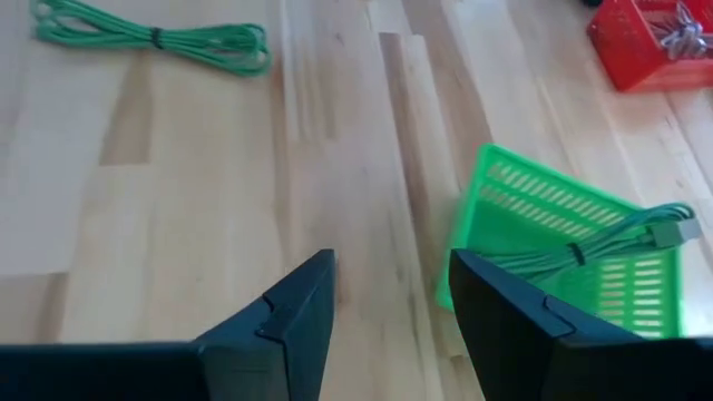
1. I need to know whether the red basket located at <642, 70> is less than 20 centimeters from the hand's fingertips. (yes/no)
no
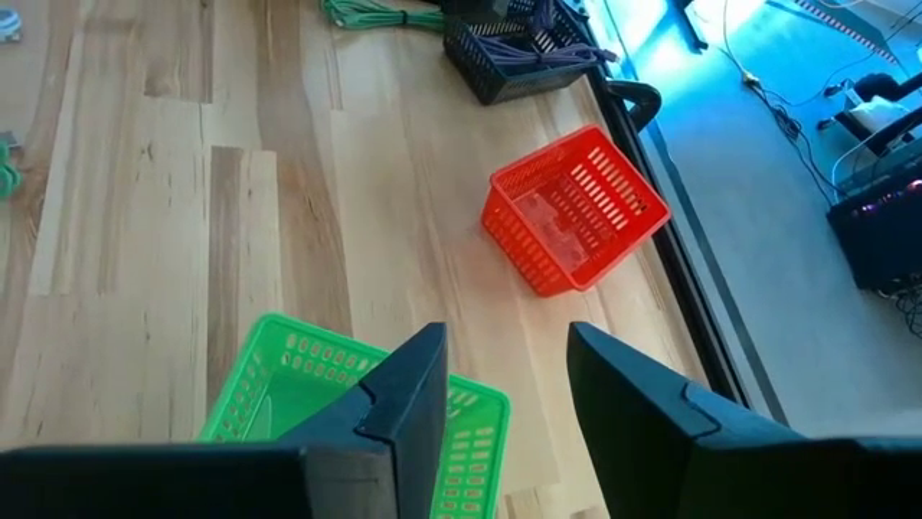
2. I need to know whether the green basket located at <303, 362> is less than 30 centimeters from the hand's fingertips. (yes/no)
yes
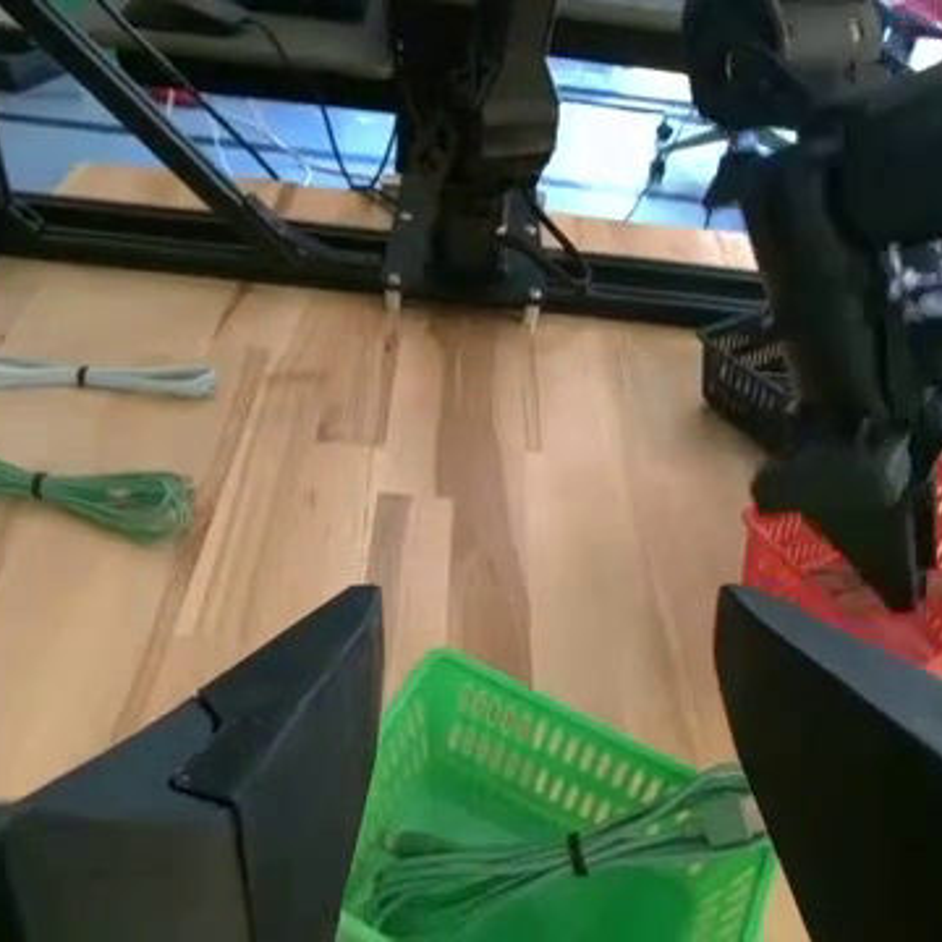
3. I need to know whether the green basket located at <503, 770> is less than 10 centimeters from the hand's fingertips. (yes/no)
no
